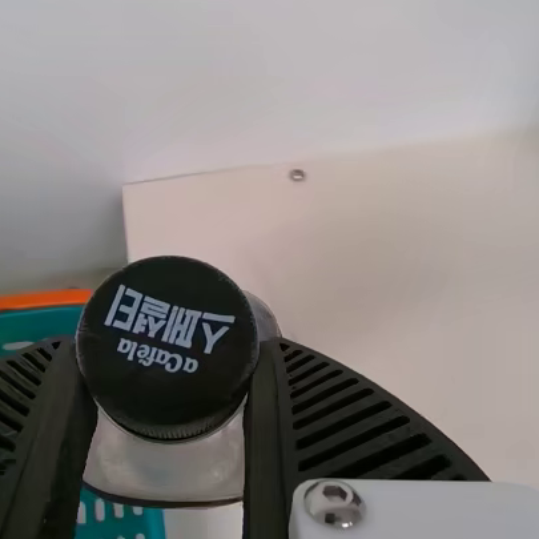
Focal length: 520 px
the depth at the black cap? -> around 11.0 centimetres
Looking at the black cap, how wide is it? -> around 3.8 centimetres
